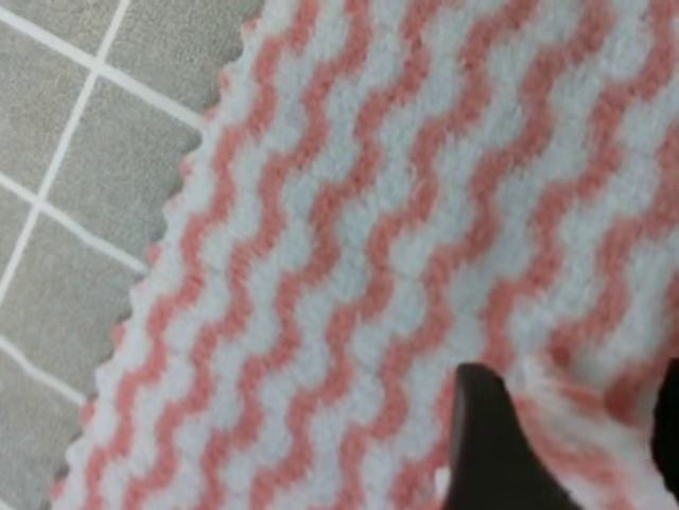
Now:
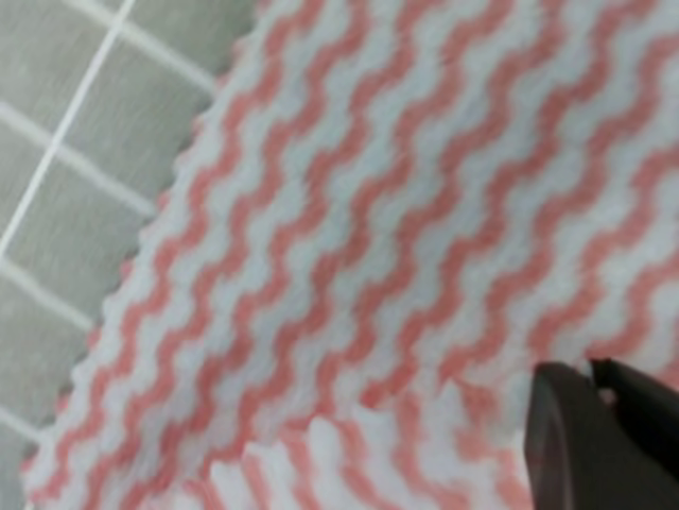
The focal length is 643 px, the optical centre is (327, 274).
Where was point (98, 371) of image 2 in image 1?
[94, 451]
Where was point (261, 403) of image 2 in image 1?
[275, 486]
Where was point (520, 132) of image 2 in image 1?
[563, 142]
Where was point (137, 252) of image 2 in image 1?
[129, 315]
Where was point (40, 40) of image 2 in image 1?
[20, 90]
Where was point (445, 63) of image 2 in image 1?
[463, 69]
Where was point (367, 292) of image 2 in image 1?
[391, 348]
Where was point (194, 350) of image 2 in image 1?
[196, 425]
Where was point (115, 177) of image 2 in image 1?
[102, 233]
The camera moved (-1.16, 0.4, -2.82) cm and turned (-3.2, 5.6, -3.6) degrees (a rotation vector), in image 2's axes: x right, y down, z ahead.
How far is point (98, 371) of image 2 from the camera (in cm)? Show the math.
In image 1: (94, 451)
Lens distortion: small
Corrected for the turn = (94, 451) rotated by (3.2, -5.6, 3.6) degrees = (14, 402)
Parallax in x = 14 - 98 = -84 px
Pixels from centre = 14 - 327 = -313 px
Depth = (focal length * move right - pixels from centre * move ahead) / parallax = (643 * (-1.16) - (-313) * (-2.82)) / (-84) = (-745.88 - 882.66) / (-84) = -1628.54 / (-84) = 19.4 cm
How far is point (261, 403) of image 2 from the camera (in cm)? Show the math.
In image 1: (275, 486)
Lens distortion: small
Corrected for the turn = (275, 486) rotated by (3.2, -5.6, 3.6) degrees = (200, 444)
Parallax in x = 200 - 261 = -61 px
Pixels from centre = 200 - 327 = -127 px
Depth = (focal length * move right - pixels from centre * move ahead) / parallax = (643 * (-1.16) - (-127) * (-2.82)) / (-61) = (-745.88 - 358.14) / (-61) = -1104.02 / (-61) = 18.1 cm
